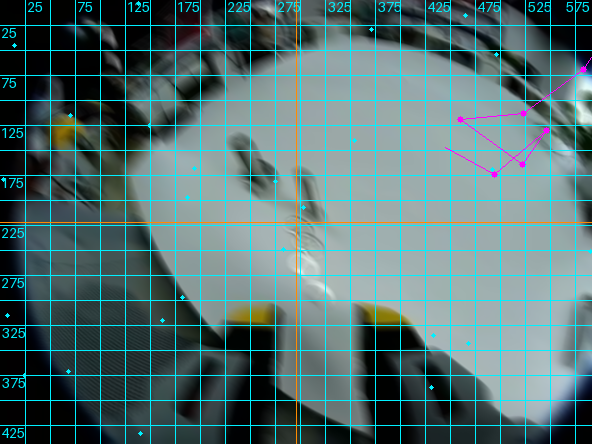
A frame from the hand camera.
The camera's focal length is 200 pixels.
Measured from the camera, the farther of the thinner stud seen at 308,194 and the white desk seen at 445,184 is the white desk.
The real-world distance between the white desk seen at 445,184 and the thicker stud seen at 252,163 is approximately 8.5 inches.
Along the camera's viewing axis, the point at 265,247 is 7.2 inches out.
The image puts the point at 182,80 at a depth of 48.9 inches.
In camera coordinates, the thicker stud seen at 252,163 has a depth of 7.2 inches.
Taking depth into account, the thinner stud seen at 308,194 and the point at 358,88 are 12.1 inches apart.
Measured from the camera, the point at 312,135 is 10.0 inches away.
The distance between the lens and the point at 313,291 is 6.2 inches.
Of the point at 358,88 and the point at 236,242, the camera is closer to the point at 236,242.
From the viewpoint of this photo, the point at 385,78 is 13.4 inches away.
